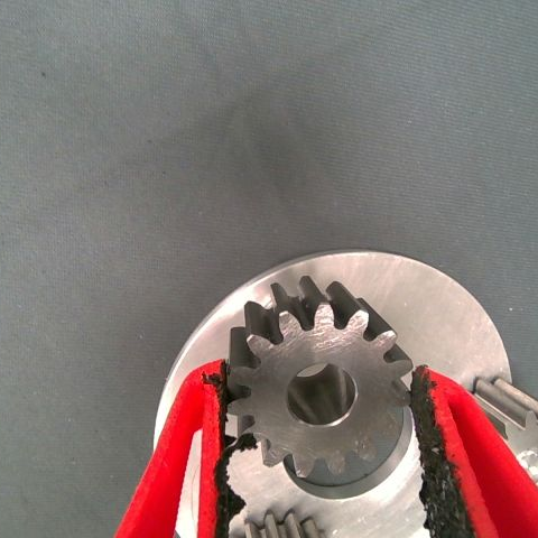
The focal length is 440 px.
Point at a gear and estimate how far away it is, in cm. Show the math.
Pixel: (296, 408)
Edges: (230, 374), (401, 381)
Apparent span = sqrt((401 - 230)^2 + (381 - 374)^2) = 171 px
Physical span: about 3.9 cm
Distance from the camera = focal length * physical span / apparent span = 440 * 3.9 / 171 = 10.0 cm
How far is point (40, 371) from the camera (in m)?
0.143
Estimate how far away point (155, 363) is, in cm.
15.0
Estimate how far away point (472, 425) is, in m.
0.080
